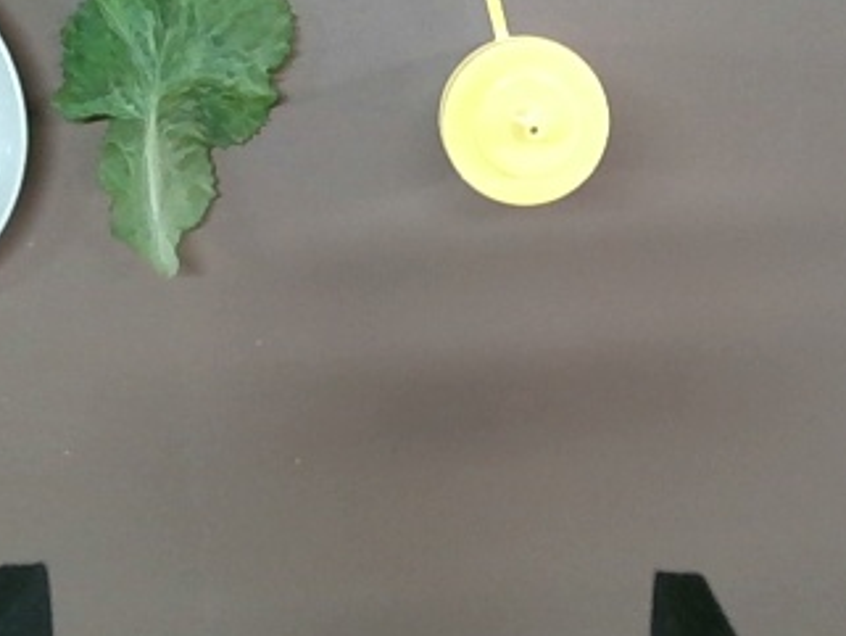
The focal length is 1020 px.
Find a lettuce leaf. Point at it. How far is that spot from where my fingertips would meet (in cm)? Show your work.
Where the fingertips would meet: at (360, 597), depth ≈ 16.4 cm
Lettuce leaf: at (177, 38), depth ≈ 52.1 cm
Forward = object depth − fingertip depth = 52.1 − 16.4 = 35.7 cm
Right of the fingertips ≈ -11.7 cm
Down from the fingertips ≈ -15.6 cm
Distance = √(forward² + right² + down²) = √(35.7² + (-11.7)² + (-15.6)²) = 40.7 cm
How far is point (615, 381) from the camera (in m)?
0.558
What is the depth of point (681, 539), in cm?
57.1
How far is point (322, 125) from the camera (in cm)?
54.2
